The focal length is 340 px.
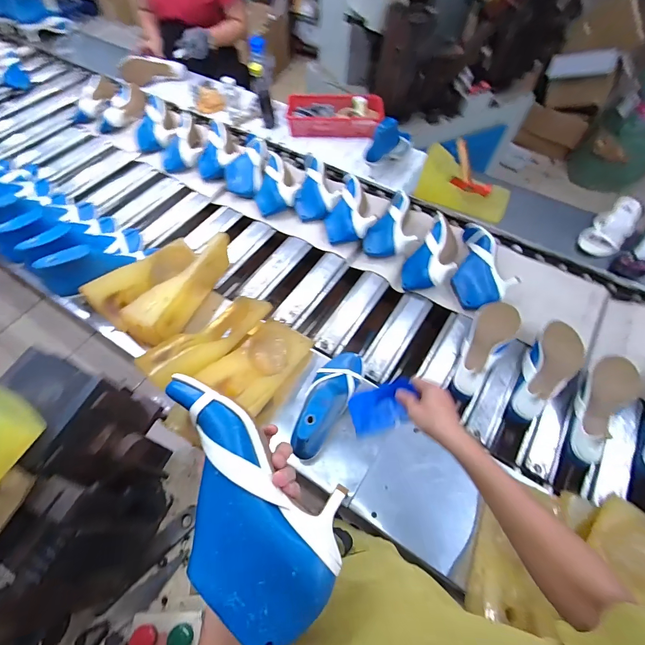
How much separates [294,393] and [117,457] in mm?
375

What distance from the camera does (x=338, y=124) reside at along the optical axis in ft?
3.81

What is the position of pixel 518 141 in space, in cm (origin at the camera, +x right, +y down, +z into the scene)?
(122.2, -113.0, 217.5)

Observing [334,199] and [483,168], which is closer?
[334,199]

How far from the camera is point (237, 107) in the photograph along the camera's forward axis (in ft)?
4.07

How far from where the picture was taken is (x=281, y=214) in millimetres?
1060

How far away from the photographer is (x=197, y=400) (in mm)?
346

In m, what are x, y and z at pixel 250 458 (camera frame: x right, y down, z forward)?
(-0.075, 0.141, 0.348)

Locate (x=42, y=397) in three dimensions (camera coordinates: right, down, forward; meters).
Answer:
(-0.364, 0.097, 0.430)

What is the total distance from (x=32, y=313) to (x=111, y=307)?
1.27 metres

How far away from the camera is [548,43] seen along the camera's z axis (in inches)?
51.58

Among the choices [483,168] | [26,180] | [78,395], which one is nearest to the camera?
[78,395]

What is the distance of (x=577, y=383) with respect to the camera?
0.79m

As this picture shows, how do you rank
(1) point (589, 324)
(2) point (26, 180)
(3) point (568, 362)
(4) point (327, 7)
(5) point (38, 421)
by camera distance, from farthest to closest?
(4) point (327, 7), (2) point (26, 180), (1) point (589, 324), (3) point (568, 362), (5) point (38, 421)

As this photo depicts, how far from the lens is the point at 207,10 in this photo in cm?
124.6

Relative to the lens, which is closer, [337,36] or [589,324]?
[589,324]

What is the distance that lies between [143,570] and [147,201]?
38.95 inches

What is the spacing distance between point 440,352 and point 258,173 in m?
0.78

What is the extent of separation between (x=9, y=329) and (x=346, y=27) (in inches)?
79.19

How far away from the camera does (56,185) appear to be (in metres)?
1.05

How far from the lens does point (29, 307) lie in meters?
1.68

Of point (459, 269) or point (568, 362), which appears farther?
point (459, 269)

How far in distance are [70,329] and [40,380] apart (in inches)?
59.05
